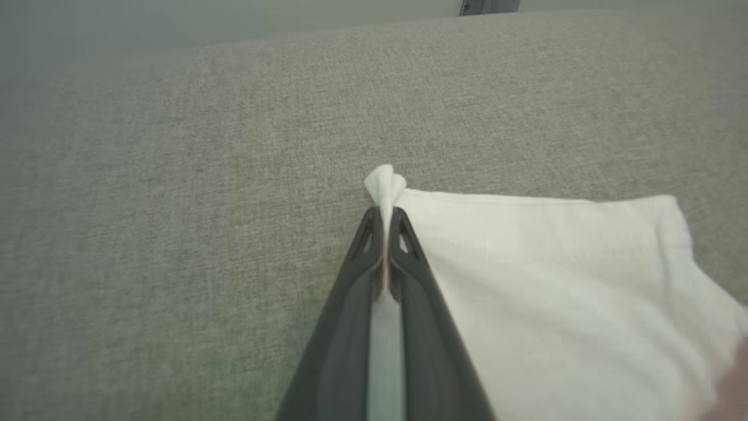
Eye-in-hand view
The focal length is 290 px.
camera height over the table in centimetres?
roughly 9.7 centimetres
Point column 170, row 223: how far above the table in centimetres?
roughly 0.0 centimetres
